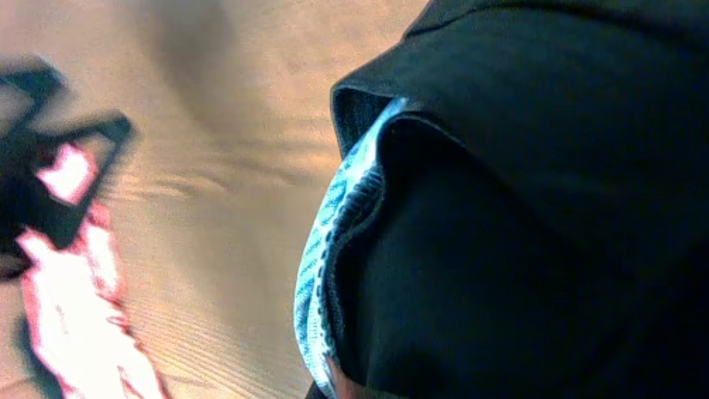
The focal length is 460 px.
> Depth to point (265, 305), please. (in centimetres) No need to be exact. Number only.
35
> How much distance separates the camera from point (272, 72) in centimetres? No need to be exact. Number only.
30
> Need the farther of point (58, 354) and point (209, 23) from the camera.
point (58, 354)
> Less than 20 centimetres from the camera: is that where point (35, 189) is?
No.
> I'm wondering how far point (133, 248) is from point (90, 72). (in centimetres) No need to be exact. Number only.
18
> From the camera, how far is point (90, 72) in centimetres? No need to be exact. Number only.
47
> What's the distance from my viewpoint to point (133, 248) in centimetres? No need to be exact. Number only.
49
